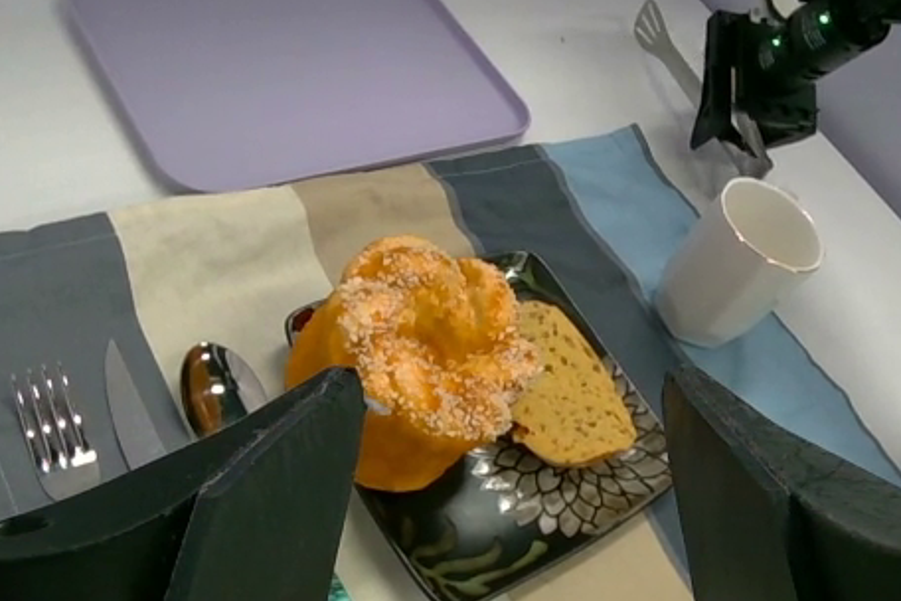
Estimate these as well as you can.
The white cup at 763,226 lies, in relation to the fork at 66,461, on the right side of it in the image.
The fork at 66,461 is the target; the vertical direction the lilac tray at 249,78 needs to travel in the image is down.
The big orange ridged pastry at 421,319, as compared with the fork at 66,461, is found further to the right in the image.
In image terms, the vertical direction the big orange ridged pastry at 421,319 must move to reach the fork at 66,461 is down.
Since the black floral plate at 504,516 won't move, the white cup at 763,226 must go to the left in the image to meet it.
